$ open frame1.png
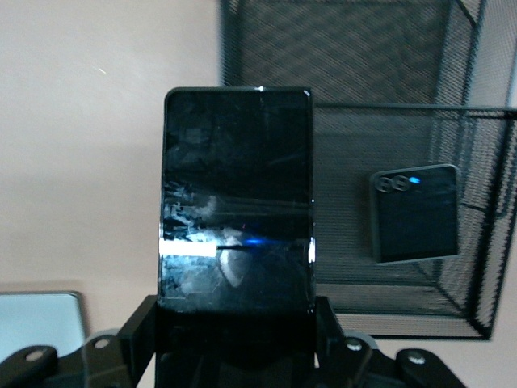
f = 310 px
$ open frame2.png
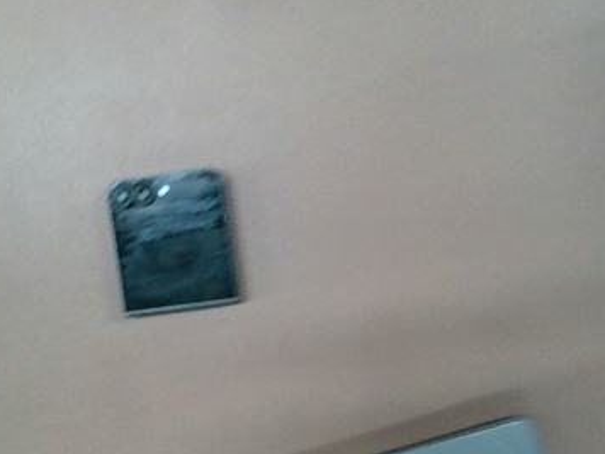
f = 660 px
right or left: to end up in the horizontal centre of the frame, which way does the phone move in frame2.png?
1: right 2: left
1

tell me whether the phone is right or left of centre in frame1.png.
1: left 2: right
2

